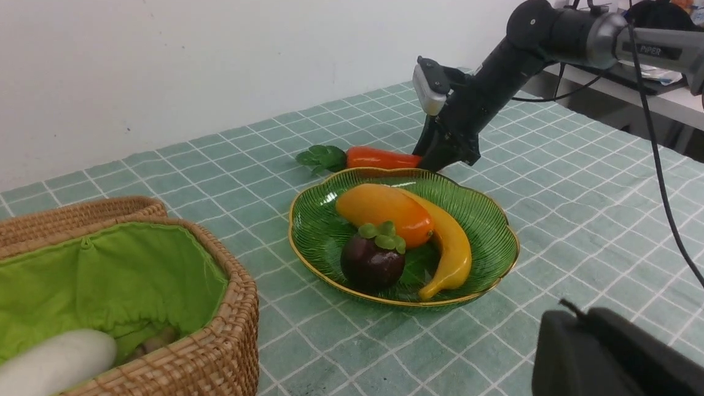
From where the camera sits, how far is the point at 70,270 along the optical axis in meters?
0.412

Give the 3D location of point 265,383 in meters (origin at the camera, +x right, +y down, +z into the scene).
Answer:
(-0.069, 0.149, 0.444)

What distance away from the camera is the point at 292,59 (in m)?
0.819

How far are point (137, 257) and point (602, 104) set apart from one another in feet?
3.470

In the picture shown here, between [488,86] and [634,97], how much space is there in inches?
24.61

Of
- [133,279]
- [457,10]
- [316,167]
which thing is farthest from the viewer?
[457,10]

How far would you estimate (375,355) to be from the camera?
47.2 cm

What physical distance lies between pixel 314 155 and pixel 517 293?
1.060 ft

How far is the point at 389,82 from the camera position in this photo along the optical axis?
982 mm

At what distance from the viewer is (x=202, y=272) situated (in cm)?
41.0

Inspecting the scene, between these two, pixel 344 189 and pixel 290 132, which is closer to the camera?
pixel 344 189

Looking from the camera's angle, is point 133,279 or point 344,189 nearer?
point 133,279

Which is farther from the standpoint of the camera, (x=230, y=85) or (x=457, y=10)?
(x=457, y=10)

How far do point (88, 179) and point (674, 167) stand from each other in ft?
2.600

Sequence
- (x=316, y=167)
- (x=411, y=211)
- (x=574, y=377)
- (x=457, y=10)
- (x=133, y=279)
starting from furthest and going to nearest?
(x=457, y=10), (x=316, y=167), (x=411, y=211), (x=133, y=279), (x=574, y=377)

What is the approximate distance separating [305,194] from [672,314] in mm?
393

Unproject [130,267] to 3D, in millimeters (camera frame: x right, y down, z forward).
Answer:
(-172, 55, 436)

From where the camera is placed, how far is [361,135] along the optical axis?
820mm

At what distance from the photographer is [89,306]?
43.2cm

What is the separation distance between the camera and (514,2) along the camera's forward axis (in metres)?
1.098

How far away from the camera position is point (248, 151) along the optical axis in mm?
759

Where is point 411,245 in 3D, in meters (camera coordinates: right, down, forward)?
(0.061, 0.048, 0.563)

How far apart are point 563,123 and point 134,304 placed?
733 millimetres
